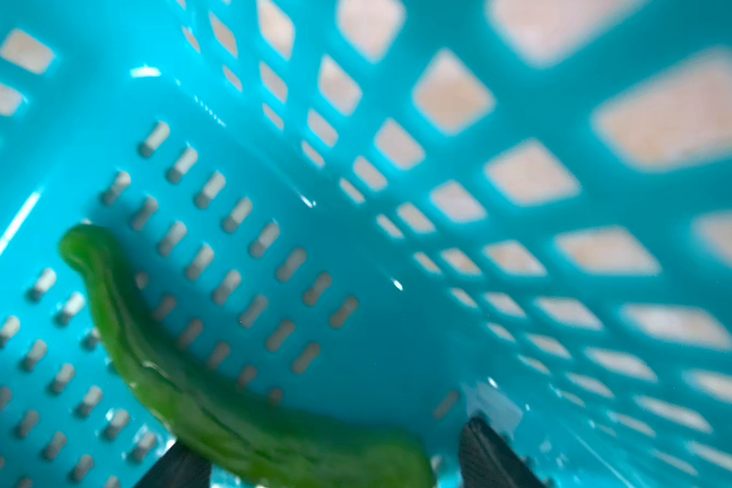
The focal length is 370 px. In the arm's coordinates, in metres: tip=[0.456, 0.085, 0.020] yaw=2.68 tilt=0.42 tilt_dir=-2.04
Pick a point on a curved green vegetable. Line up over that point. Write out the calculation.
Curved green vegetable: at (234, 402)
Going straight down, the gripper lands at: (330, 440)
Offset right in the image ≈ -0.024 m
Offset up in the image ≈ 0.010 m
Image right, in the arm's axes = (cos(yaw), sin(yaw)) = (cos(2.68), sin(2.68)) = (-0.895, 0.445)
Image up, in the arm's axes = (-sin(yaw), cos(yaw)) = (-0.445, -0.895)
Move = offset right · image right + offset up · image up = -0.024 · (-0.895, 0.445) + 0.010 · (-0.445, -0.895) = (0.017, -0.020) m
Target = tip + move = (0.456, 0.085) + (0.017, -0.020) = (0.473, 0.065) m
Distance to move = √(0.017² + (-0.020)²) = 0.026 m
Lined up to begin with (within 0.02 m)? 0.026 ≥ 0.02, so no
